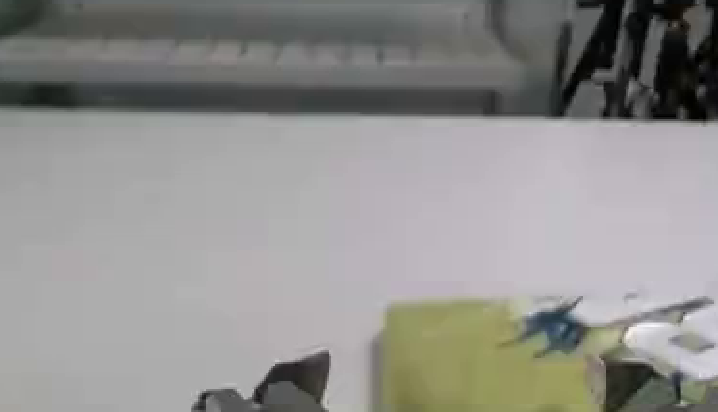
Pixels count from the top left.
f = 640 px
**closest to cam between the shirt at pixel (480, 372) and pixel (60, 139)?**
the shirt at pixel (480, 372)

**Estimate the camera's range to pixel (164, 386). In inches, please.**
10.9 inches

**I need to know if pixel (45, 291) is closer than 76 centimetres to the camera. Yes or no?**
yes

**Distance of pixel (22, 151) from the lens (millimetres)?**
509 millimetres

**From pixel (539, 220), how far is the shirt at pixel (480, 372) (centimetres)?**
16.3 centimetres

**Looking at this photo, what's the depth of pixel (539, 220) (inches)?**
16.2 inches

